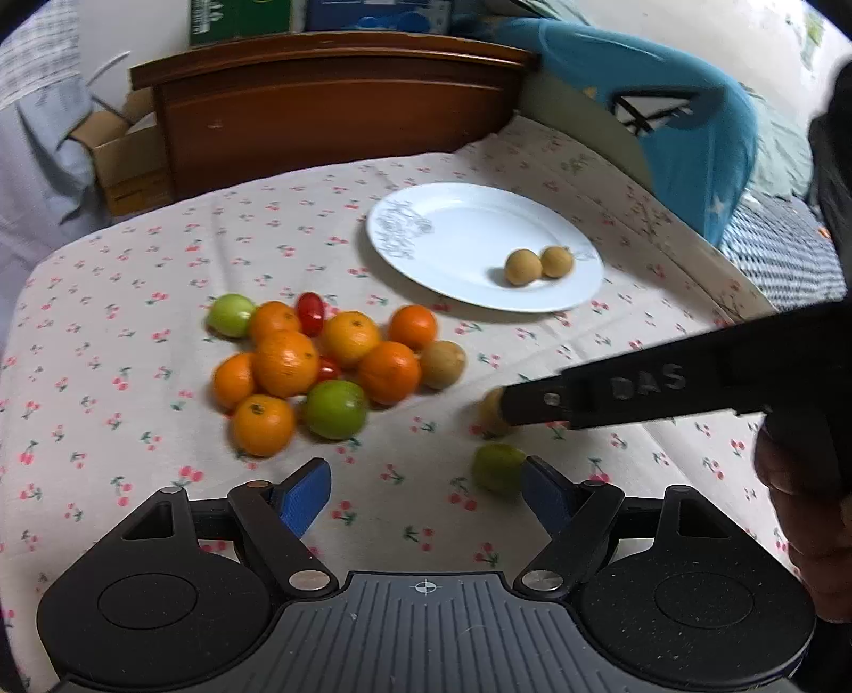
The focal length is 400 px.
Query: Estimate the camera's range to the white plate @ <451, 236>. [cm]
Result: It's roughly 33.3 cm from the lens.
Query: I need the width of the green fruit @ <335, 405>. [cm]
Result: Close to 3.2 cm.
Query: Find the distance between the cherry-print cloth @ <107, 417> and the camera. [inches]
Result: I'd say 7.1 in.
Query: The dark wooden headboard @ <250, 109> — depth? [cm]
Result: Maybe 34.6 cm.
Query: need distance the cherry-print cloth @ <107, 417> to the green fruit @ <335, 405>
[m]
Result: That's roughly 0.149 m.
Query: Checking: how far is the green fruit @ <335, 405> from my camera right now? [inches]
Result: That's 7.3 in.
